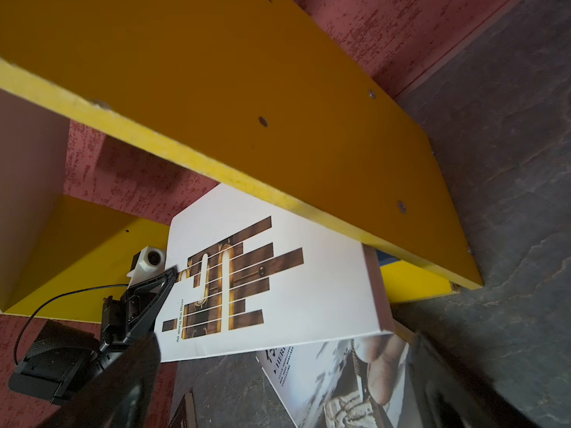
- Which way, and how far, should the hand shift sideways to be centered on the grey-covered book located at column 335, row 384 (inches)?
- right: 2.5 in
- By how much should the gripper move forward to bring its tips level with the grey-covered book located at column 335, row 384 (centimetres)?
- 12.0 cm
